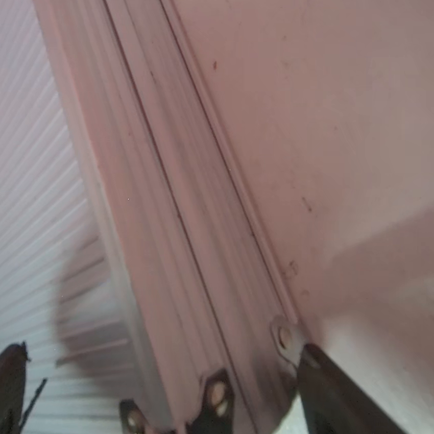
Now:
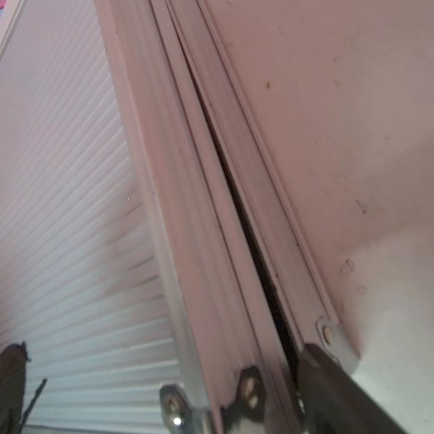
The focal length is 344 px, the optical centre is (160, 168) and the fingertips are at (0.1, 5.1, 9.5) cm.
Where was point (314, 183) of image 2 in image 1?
[259, 176]
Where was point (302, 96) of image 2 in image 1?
[249, 78]
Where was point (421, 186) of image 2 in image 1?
[369, 183]
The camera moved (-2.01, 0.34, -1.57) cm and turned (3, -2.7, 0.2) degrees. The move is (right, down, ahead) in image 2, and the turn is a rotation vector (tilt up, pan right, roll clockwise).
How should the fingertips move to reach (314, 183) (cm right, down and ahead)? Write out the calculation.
Same point in image 1: (259, 176)
Lens distortion: small
Corrected for the turn = (259, 176) rotated by (-3, 2.7, -0.2) degrees = (277, 194)
Parallax in x = 277 - 314 = -37 px
Pixels from centre = 277 - 160 = 117 px
Depth = (focal length × move right - pixels from centre × move ahead) / parallax = (344 × (-2.01) - 117 × (-1.57)) / (-37) = (-691.44 - (-183.69)) / (-37) = -507.75 / (-37) = 13.7 cm
Right of the camera = (x - centre x) × depth / focal length = (314 - 160) × 13.7 / 344 = 6.1 cm
Down from the camera = (y - centre y) × depth / focal length = (183 - 168) × 13.7 / 344 = 0.6 cm
From the fingertips = (right, down, depth) - fingertips = (6.1, 0.6, 13.7) - (0.1, 5.1, 9.5) = (6.0, -4.5, 4.2) cm
Would the fingertips close on that exact spot? no
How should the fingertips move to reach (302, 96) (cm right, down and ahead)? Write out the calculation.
Same point in image 1: (249, 78)
Lens distortion: small
Corrected for the turn = (249, 78) rotated by (-3, 2.7, -0.2) degrees = (265, 96)
Parallax in x = 265 - 302 = -37 px
Pixels from centre = 265 - 160 = 105 px
Depth = (focal length × move right - pixels from centre × move ahead) / parallax = (344 × (-2.01) - 105 × (-1.57)) / (-37) = (-691.44 - (-164.85)) / (-37) = -526.59 / (-37) = 14.2 cm
Right of the camera ≈ 5.9 cm
Down from the camera ≈ -2.8 cm
From the fingertips = (right, down, depth) - fingertips = (5.9, -2.8, 14.2) - (0.1, 5.1, 9.5) = (5.8, -7.9, 4.7) cm
Would the fingertips close on that exact spot? no
